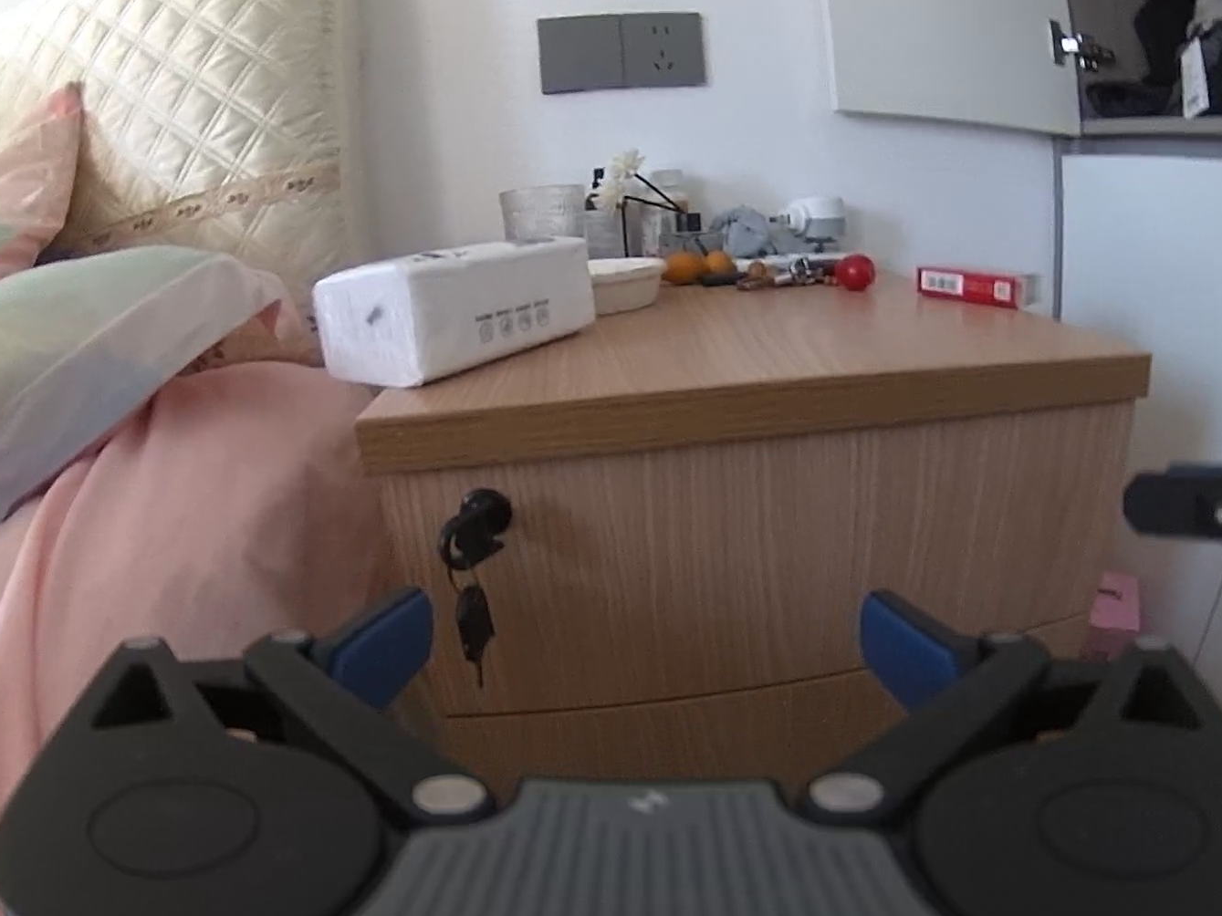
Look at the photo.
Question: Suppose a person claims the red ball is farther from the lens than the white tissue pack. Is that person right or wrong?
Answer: right

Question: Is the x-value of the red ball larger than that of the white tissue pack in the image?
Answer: yes

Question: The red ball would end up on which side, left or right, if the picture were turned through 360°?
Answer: right

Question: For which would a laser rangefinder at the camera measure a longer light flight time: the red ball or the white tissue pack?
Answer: the red ball

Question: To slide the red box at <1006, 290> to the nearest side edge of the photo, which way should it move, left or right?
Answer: right

